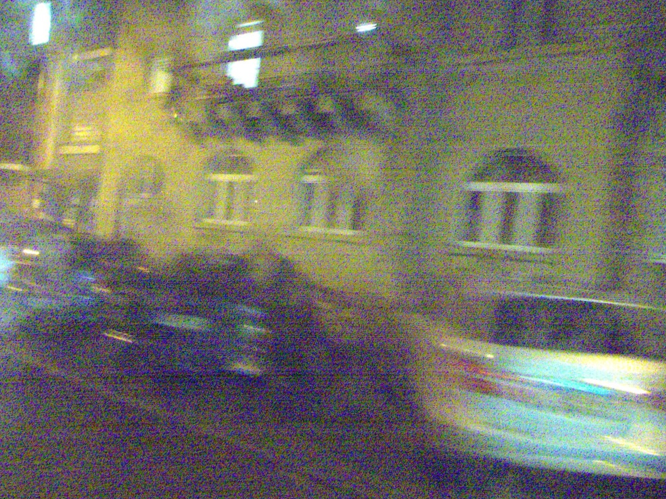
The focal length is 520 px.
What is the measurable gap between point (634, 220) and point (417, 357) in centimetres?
597

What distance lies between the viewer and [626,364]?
3.38 meters

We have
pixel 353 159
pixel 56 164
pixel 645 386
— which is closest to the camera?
pixel 645 386

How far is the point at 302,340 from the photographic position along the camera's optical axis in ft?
27.6

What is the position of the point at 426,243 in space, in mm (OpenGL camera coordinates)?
(1939, 114, -10751)

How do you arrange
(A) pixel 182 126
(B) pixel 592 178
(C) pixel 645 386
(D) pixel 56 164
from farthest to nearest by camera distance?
(D) pixel 56 164 → (A) pixel 182 126 → (B) pixel 592 178 → (C) pixel 645 386

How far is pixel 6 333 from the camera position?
716cm

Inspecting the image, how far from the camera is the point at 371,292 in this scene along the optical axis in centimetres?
1097

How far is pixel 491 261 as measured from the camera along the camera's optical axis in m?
9.00

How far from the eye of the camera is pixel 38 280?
7.07m

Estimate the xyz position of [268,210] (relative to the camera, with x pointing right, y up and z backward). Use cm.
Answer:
(-156, 90, -1281)

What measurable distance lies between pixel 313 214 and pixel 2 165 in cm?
1480

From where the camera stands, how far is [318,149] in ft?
39.8

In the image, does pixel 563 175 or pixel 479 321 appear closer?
pixel 479 321

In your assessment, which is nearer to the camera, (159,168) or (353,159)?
(353,159)

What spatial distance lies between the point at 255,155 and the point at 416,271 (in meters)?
5.14

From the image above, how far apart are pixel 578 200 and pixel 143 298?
24.7 ft

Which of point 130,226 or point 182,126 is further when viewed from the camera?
point 130,226

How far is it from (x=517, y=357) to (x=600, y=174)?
6855 millimetres

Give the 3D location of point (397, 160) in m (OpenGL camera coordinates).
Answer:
(1.35, 1.77, -10.85)

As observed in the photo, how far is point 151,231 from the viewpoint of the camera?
16.5 metres

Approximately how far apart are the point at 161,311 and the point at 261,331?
1010mm

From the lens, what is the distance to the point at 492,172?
10.7 metres
